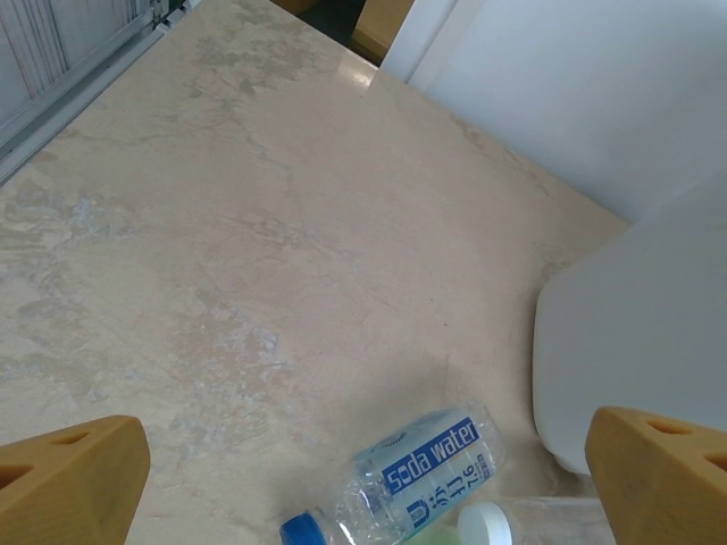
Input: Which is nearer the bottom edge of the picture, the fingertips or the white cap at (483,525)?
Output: the white cap at (483,525)
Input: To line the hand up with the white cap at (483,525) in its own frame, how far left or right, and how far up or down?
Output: 8.1 centimeters to the right, 21.0 centimeters down
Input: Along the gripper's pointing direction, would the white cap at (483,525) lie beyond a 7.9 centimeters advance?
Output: yes
